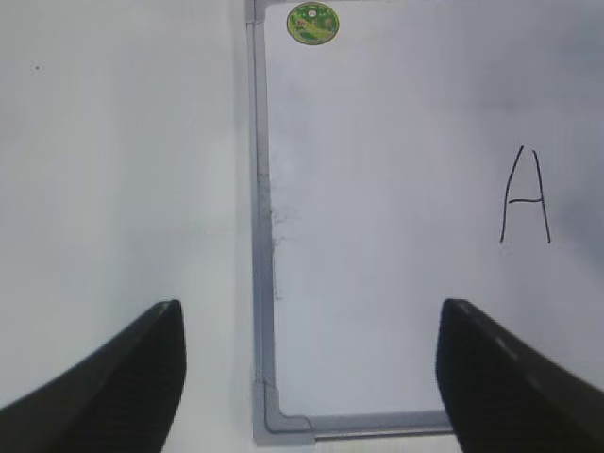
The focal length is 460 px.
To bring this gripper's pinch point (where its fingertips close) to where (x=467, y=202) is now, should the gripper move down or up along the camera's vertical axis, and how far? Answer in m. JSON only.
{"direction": "up", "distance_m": 0.040}

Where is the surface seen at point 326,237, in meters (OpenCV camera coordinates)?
(0.021, 0.023, 0.410)

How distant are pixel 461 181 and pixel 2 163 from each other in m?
0.42

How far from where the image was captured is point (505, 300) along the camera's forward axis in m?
0.39

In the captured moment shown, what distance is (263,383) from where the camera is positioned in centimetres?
37.2

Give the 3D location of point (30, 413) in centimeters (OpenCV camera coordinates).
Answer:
(-4.1, 3.1, 7.1)

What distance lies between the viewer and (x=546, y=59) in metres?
0.46

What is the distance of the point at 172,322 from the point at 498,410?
0.07m

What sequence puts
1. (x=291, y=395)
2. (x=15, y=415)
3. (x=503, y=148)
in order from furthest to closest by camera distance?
(x=503, y=148) > (x=291, y=395) > (x=15, y=415)

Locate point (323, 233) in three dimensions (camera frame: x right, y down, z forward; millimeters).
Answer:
(18, 20, 411)

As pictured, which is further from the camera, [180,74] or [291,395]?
[180,74]

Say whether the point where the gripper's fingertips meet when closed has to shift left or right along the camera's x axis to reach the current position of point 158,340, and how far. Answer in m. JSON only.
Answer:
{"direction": "left", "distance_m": 0.033}

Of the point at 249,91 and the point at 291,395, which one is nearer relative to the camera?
the point at 291,395

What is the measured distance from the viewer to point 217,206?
16.52 inches

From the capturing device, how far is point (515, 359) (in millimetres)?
87

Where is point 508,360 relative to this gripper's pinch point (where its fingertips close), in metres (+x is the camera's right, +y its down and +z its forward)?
(0.036, -0.004, -0.034)

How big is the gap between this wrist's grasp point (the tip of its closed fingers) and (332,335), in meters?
0.27

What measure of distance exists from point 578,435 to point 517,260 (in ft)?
1.21

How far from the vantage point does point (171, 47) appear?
470 mm

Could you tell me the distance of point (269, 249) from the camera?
406 mm

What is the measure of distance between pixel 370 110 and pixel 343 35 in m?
0.09

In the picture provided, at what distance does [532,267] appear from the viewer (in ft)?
1.32

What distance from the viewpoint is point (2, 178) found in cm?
42.7

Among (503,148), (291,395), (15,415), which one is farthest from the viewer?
(503,148)

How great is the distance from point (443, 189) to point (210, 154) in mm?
217

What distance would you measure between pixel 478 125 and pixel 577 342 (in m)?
0.20
